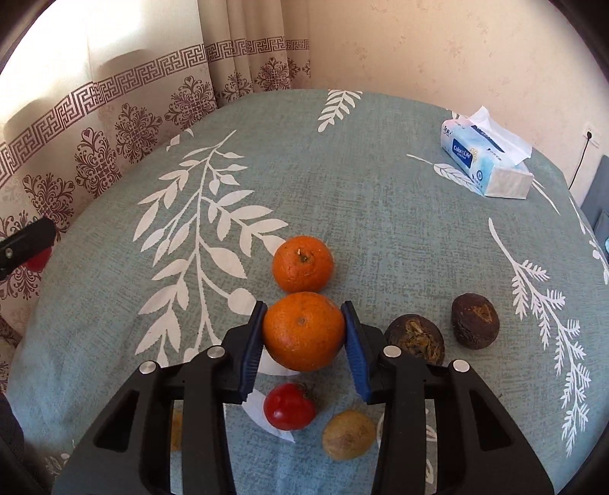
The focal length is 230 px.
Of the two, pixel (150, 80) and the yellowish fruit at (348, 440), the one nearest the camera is the yellowish fruit at (348, 440).
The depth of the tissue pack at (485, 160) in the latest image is 19 cm.
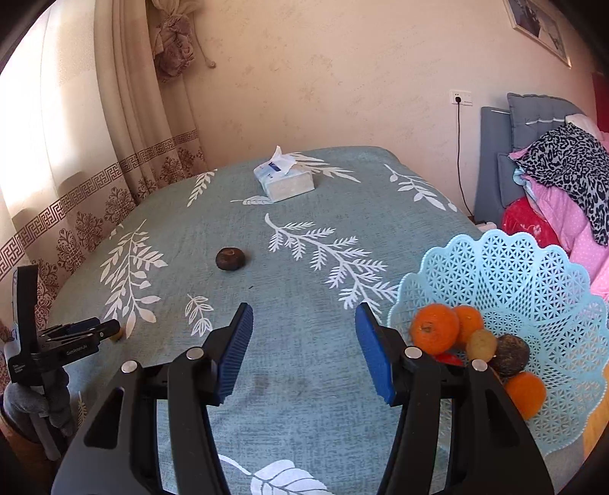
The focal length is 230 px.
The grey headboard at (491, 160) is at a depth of 102 cm.
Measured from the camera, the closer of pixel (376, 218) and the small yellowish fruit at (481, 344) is the small yellowish fruit at (481, 344).
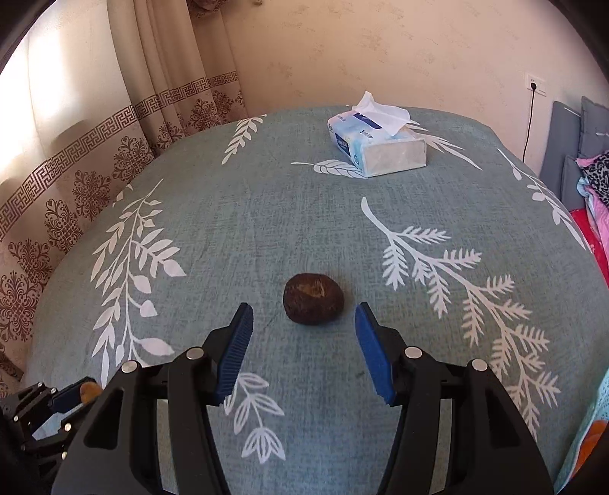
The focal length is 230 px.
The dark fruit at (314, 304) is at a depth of 14 cm.
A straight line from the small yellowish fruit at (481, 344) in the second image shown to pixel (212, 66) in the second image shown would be 142 cm long.
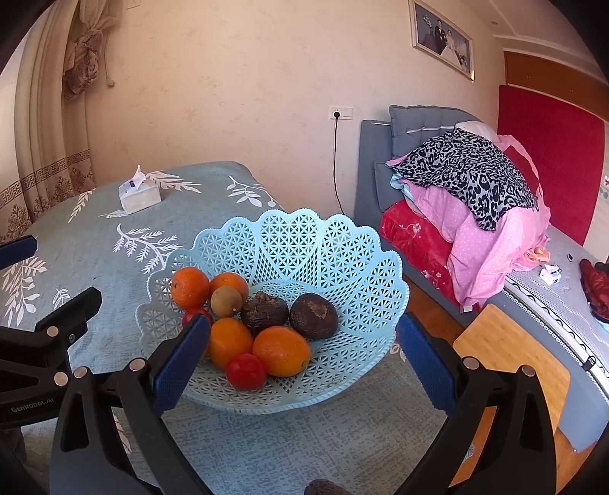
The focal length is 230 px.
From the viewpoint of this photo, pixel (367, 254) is 21 cm away.
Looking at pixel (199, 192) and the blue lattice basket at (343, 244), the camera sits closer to the blue lattice basket at (343, 244).
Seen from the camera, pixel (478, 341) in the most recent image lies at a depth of 58 cm.
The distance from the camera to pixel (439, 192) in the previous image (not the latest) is 22 cm.
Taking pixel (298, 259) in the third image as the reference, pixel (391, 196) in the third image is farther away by 3 cm.
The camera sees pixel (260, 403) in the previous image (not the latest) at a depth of 12 cm.
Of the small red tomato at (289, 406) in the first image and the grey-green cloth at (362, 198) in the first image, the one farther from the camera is the grey-green cloth.
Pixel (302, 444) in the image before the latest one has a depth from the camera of 10 cm.
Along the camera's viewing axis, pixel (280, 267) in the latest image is 26 cm out.
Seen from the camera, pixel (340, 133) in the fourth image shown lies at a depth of 140 cm.
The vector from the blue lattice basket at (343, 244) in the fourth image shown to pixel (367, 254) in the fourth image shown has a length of 3 cm.
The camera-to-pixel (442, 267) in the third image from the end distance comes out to 19 cm.
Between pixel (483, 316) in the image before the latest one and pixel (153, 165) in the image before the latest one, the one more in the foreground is pixel (483, 316) in the image before the latest one.
